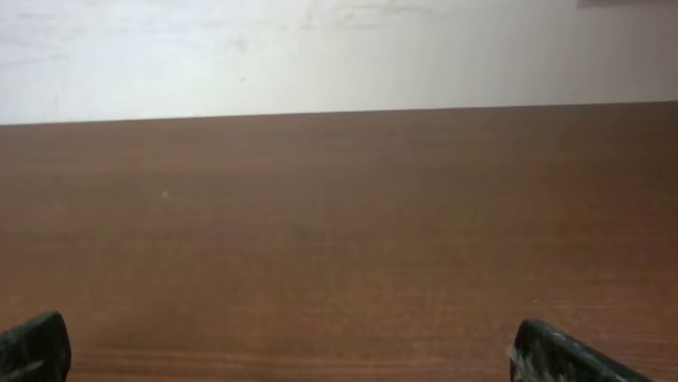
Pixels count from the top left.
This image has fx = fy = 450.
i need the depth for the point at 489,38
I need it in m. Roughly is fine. 0.58 meters.
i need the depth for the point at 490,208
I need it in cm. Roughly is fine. 43 centimeters.
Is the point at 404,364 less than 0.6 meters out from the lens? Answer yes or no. Yes.
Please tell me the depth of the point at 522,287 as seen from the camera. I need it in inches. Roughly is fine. 14 inches.
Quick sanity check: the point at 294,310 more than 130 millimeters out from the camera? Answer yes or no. Yes.
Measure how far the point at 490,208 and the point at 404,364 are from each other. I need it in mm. 196 millimeters.
